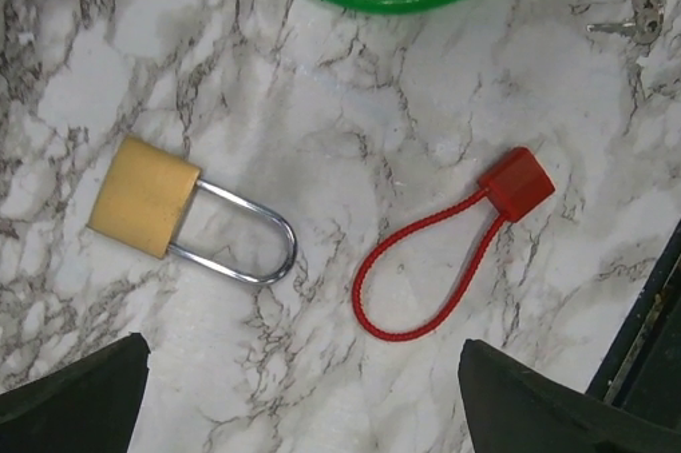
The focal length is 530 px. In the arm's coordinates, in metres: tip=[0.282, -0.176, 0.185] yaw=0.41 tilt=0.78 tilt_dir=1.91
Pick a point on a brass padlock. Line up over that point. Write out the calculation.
Brass padlock: pixel (147, 189)
Spot straight below the gripper: (296, 292)
Gap right in the image ~ -0.082 m
Gap up in the image ~ 0.061 m
Image right, in the arm's axes = (cos(yaw), sin(yaw)) = (cos(0.41), sin(0.41)) = (0.917, 0.399)
Image up, in the arm's axes = (-sin(yaw), cos(yaw)) = (-0.399, 0.917)
Move = gap right * image right + gap up * image up = -0.082 * (0.917, 0.399) + 0.061 * (-0.399, 0.917) = (-0.100, 0.023) m
New position = tip + move = (0.282, -0.176) + (-0.100, 0.023) = (0.182, -0.153) m
Length of the move = sqrt((-0.100)**2 + 0.023**2) = 0.103 m
Lined up to begin with (within 0.02 m)? 0.103 >= 0.02, so no
